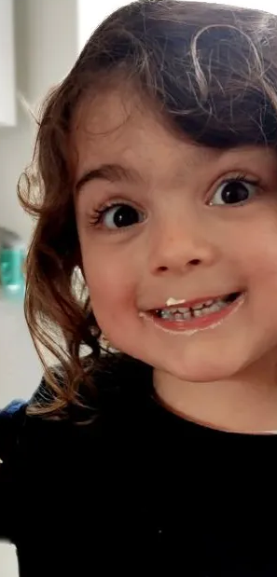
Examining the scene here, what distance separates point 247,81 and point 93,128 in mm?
88

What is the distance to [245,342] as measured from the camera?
1.26ft

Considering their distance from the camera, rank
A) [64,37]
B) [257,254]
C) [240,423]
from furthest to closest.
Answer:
[64,37]
[240,423]
[257,254]

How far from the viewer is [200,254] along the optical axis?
36cm

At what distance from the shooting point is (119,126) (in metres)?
0.38

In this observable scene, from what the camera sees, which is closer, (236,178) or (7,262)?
(236,178)

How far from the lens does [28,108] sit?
639 mm

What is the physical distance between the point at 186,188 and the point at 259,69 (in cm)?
7

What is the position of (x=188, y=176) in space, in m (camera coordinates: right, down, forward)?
(0.03, -0.06, 0.37)

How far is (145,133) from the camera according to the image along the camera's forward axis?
0.37 metres

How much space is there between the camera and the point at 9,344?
1.04 m

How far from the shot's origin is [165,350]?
40cm

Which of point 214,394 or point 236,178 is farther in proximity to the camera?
point 214,394

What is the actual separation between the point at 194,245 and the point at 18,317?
0.70 metres

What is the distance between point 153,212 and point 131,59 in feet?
0.28

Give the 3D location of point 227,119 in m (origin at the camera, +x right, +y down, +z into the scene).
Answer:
(0.05, -0.09, 0.37)

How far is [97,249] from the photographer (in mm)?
415

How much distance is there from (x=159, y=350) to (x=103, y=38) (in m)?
0.18

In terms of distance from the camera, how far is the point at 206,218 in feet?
1.22

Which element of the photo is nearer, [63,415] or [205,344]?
[205,344]

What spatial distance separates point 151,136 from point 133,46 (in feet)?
0.19

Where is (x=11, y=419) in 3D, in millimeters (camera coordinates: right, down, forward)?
(-89, 92, 506)

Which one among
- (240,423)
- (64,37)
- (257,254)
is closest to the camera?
(257,254)
